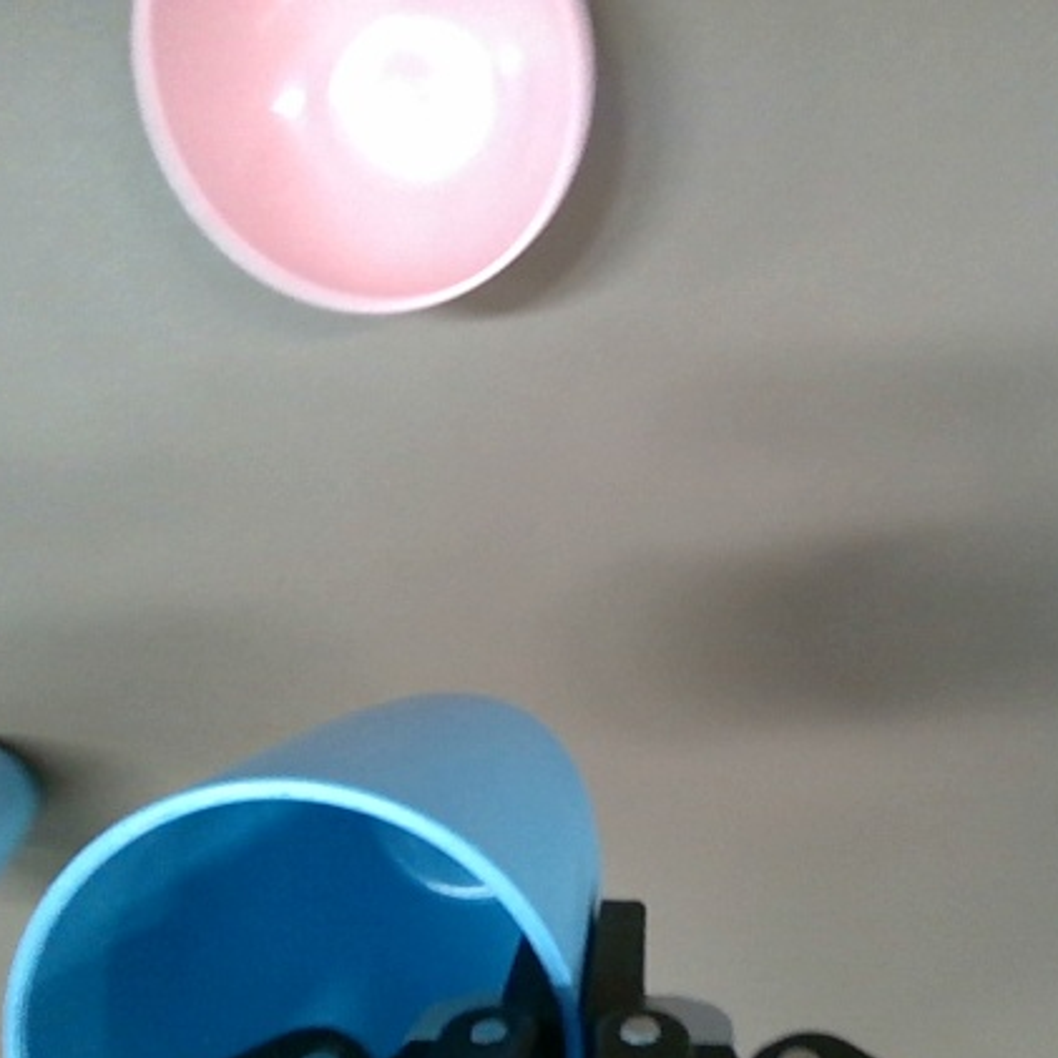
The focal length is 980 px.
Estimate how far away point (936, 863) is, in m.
0.440
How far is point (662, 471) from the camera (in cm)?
38.2
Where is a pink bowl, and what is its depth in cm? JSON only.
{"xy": [375, 152], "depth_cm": 33.6}
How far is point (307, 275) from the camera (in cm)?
31.5
